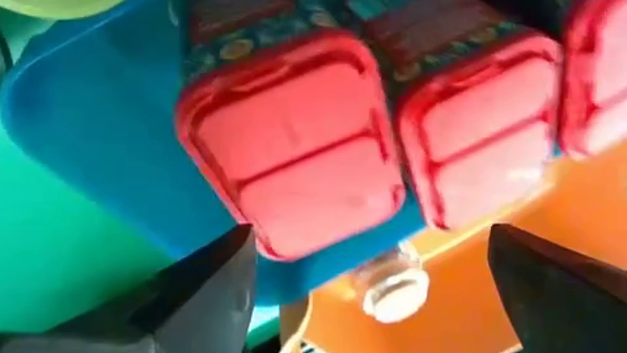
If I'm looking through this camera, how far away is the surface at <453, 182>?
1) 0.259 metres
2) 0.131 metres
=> 2) 0.131 metres
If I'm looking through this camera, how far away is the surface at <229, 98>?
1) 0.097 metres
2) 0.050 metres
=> 1) 0.097 metres
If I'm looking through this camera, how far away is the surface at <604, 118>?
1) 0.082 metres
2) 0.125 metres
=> 2) 0.125 metres
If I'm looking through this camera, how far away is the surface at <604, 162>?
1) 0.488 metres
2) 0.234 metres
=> 2) 0.234 metres
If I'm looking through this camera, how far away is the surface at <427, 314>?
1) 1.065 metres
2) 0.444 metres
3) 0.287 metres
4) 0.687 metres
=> 3) 0.287 metres
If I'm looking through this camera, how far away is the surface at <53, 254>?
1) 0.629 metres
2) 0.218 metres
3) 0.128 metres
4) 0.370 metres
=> 2) 0.218 metres
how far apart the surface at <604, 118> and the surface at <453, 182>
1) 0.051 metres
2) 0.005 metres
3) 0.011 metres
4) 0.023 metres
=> 1) 0.051 metres
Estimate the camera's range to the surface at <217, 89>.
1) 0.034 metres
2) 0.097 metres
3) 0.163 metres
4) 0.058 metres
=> 2) 0.097 metres
